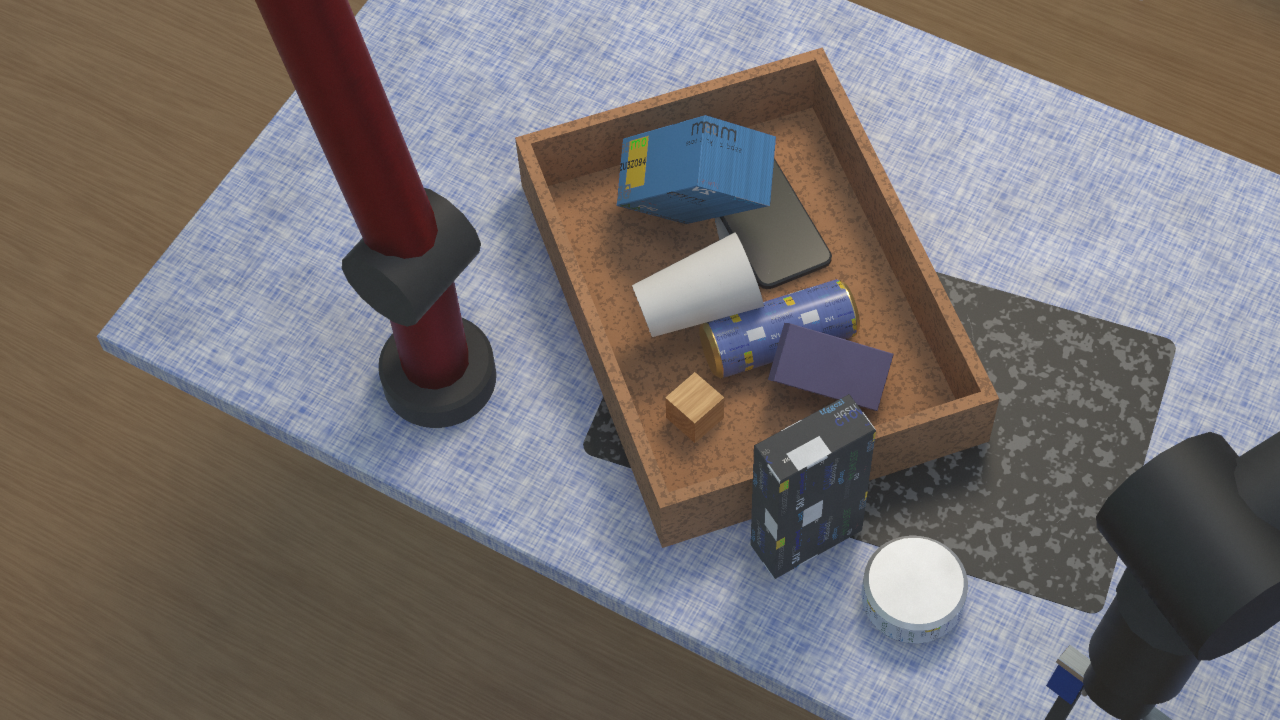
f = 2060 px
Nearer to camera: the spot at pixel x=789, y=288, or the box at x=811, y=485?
box at x=811, y=485
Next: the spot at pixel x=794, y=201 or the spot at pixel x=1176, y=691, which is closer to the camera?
spot at pixel x=1176, y=691
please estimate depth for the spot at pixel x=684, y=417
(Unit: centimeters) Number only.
177
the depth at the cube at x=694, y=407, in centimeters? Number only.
176
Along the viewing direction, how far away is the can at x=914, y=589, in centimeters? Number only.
168
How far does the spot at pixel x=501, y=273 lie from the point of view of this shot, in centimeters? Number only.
189
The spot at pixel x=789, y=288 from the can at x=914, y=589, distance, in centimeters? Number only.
33
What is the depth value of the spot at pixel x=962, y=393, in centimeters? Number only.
178
